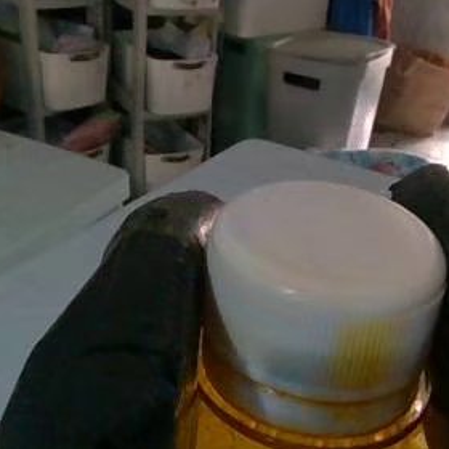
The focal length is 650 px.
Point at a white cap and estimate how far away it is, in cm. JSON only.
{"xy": [326, 273], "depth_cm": 6.7}
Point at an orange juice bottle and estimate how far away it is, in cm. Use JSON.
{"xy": [302, 417], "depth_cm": 7.1}
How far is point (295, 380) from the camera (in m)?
0.069
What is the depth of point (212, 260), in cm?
7.3
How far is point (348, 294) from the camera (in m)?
0.065
